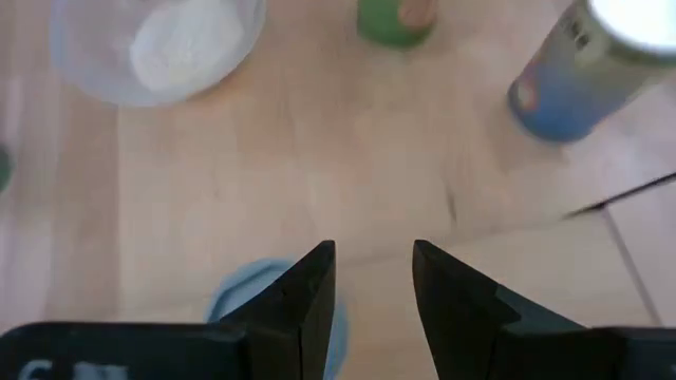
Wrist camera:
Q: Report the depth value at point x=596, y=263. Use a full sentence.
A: The camera depth at point x=596, y=263 is 22.3 cm.
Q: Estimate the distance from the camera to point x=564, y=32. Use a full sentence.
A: The camera is separated from point x=564, y=32 by 19.0 cm.
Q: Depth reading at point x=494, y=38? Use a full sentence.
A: From where the picture was taken, point x=494, y=38 is about 28.2 cm away.
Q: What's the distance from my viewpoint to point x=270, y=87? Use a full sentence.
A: The depth of point x=270, y=87 is 27.9 cm.
